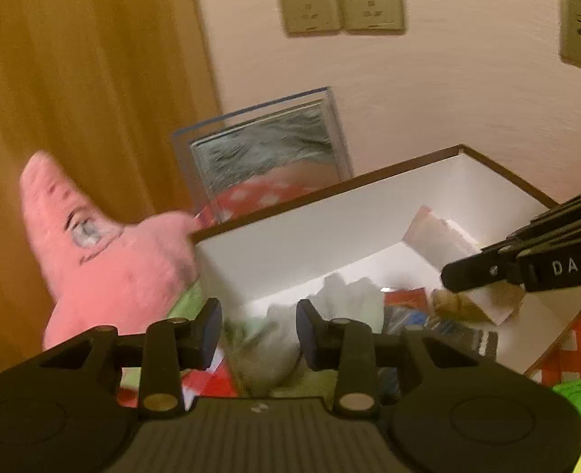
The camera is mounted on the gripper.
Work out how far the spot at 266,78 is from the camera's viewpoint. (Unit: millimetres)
Approx. 471 millimetres.

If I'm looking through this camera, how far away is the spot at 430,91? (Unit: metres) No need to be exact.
Approx. 0.39 metres.

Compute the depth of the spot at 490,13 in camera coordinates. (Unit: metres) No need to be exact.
Approx. 0.28 metres.

